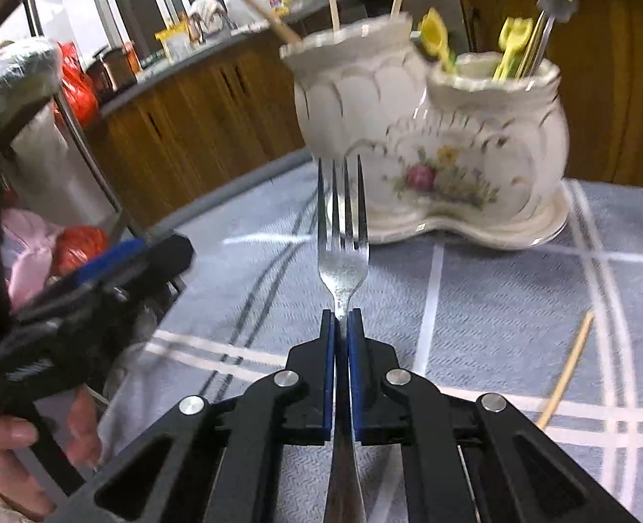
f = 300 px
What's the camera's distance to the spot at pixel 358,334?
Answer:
104 mm.
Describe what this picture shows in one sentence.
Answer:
A black gripper with blue-lined jaws holds a metal fork upright over a grey cloth with white stripes, in front of a floral cream ceramic utensil holder in a kitchen.
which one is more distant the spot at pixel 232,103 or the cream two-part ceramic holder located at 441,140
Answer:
The spot at pixel 232,103.
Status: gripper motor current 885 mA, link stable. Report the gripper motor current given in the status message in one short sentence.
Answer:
The gripper motor current is 885 mA.
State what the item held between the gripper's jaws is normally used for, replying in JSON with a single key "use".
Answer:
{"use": "picking up and eating food"}
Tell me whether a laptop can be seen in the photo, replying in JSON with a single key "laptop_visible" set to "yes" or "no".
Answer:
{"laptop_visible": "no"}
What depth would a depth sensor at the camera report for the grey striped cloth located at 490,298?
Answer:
169 mm.
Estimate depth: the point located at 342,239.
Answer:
134 mm.
